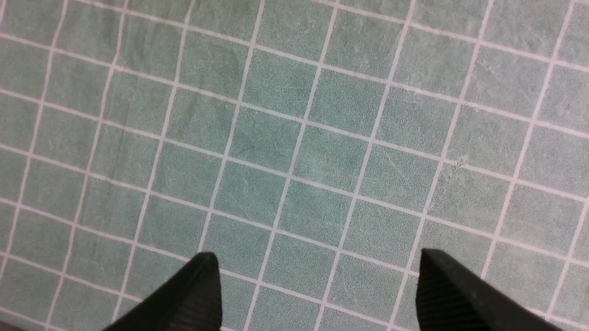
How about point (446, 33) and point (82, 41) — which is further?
point (82, 41)

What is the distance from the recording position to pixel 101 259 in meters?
0.316

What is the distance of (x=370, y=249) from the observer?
0.295 meters

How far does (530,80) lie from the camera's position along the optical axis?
0.912 feet

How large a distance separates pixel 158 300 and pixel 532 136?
0.885ft

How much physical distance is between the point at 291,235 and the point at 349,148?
74 millimetres

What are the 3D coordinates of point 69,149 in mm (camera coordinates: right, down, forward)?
(-175, -18, 314)

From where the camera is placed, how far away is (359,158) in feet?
0.958

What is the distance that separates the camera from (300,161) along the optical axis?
296 millimetres

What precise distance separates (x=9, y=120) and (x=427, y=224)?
1.046ft

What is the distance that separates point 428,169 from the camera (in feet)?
0.943

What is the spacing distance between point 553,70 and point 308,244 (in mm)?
202

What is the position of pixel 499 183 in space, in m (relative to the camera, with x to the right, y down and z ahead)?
(0.132, 0.007, 0.283)

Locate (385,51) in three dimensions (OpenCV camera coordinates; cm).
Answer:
(5.6, -8.3, 28.7)

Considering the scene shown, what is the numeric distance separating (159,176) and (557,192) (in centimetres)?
27.7

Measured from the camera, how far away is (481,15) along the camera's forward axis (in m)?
0.279

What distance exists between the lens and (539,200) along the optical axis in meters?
0.281

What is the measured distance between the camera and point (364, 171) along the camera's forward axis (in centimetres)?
29.2

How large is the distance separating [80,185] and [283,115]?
0.162m

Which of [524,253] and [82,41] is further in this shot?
[82,41]

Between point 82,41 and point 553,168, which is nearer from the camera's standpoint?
point 553,168
